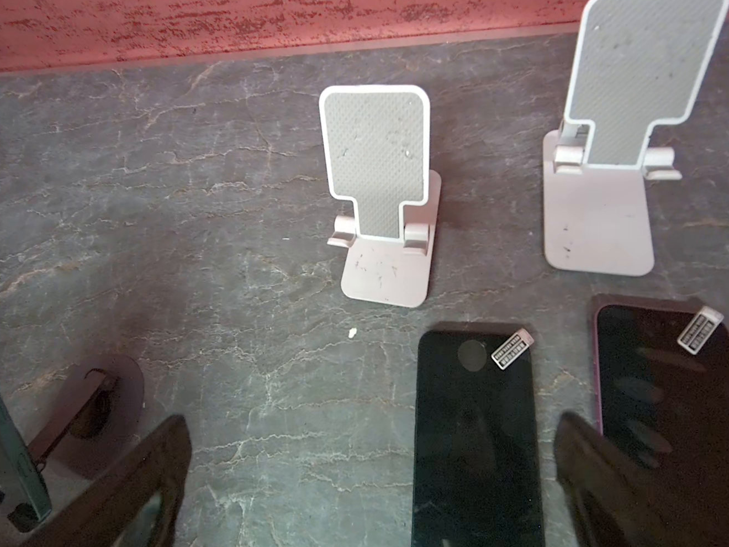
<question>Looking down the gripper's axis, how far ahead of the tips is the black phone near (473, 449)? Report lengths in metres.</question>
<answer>0.082 metres in the pointing direction.</answer>
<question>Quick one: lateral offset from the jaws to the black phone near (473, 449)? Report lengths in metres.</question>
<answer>For the black phone near (473, 449): 0.067 metres to the right.</answer>
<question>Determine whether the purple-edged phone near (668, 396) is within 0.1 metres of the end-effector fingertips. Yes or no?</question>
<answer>no</answer>
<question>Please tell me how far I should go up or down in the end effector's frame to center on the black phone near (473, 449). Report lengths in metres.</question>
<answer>Nudge it 0.127 metres down.</answer>
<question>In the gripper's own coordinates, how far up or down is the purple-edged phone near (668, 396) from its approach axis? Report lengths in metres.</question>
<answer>The up/down move of the end effector in its own frame that lines it up with the purple-edged phone near (668, 396) is 0.091 metres down.</answer>
